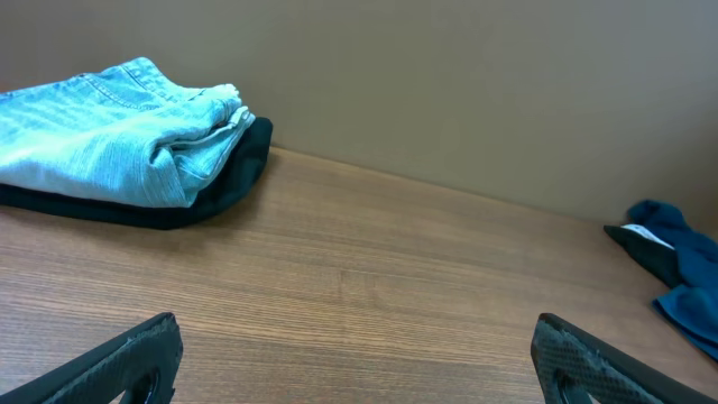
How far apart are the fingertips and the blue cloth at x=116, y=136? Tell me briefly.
The straight-line distance between the gripper tips and the blue cloth at x=116, y=136 is 29.8 cm.
